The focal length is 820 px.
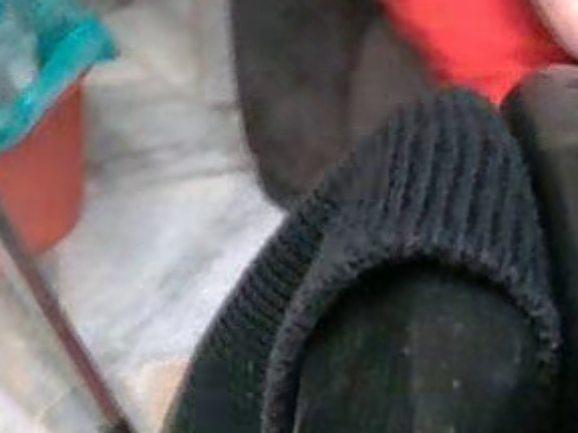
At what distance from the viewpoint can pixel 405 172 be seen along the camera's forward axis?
6.6 centimetres

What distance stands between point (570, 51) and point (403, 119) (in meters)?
0.586

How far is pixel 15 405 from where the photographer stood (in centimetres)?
90.5

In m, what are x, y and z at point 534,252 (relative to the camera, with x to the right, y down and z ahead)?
(0.019, 0.003, 0.062)

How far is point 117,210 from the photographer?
3.559 ft

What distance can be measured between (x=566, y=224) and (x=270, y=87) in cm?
88.1

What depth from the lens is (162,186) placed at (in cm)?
111.9

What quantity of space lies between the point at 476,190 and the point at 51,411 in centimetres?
89.8

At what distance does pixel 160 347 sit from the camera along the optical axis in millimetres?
953

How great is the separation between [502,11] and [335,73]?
0.812 feet

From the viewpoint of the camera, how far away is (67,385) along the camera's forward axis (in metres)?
0.919

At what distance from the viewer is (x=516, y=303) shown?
0.199ft

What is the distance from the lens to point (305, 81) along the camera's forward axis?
879 millimetres

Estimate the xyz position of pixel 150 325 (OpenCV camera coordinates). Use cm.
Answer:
(-15.4, 12.1, 97.3)

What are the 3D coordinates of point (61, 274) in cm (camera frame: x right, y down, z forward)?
(-26.3, 6.6, 101.4)

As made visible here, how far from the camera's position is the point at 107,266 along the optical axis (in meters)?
1.025

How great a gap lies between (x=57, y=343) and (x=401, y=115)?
2.547 feet

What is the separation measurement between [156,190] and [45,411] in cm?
32.6
